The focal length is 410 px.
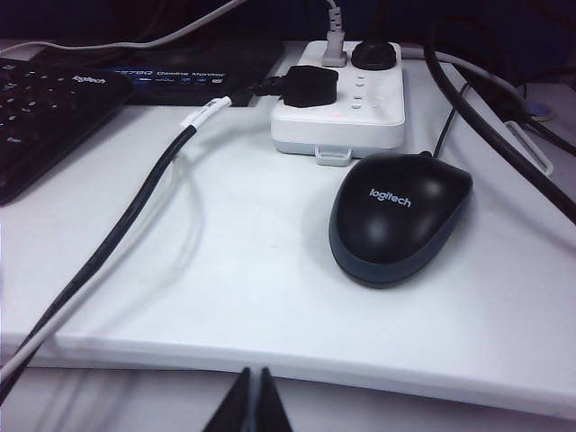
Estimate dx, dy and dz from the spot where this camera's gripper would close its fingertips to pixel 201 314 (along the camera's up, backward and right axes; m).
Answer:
(-0.007, -0.087, -0.032)

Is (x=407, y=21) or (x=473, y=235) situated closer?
(x=473, y=235)

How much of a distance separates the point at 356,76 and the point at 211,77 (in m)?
0.140

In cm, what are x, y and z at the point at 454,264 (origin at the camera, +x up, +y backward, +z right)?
(-2.5, -20.4, 8.0)

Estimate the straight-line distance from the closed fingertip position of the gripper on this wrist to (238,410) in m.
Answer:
0.016

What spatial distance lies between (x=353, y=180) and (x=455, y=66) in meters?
0.298

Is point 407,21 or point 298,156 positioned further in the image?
point 407,21

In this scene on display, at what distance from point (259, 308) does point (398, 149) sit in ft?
0.532

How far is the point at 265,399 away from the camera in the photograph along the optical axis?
0.272 feet

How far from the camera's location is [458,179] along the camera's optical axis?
20.8cm

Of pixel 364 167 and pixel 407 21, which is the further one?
pixel 407 21

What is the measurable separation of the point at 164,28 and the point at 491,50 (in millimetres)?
382

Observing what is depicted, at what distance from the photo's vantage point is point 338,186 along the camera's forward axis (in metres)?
0.258

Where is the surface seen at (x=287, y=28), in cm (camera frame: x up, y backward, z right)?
(23.2, -51.2, -0.7)

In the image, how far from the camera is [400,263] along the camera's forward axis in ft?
0.599

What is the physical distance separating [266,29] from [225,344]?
1.460ft

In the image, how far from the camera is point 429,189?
0.630 feet

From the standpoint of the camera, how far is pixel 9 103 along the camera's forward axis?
292mm

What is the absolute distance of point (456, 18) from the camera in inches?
19.52

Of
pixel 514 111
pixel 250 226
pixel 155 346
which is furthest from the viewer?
pixel 514 111

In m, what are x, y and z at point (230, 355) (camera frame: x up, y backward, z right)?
(-0.058, -0.169, -0.026)

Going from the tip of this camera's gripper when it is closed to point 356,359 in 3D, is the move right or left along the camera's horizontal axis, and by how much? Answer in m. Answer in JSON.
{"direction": "right", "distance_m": 0.035}

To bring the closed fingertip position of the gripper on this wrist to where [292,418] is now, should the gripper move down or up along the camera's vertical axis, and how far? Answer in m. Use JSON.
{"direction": "down", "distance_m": 0.053}

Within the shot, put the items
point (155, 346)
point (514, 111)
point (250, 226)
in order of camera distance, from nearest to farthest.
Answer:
point (155, 346) < point (250, 226) < point (514, 111)

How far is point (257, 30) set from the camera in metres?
0.507

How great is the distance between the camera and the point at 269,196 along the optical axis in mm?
250

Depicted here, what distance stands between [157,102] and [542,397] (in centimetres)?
33.4
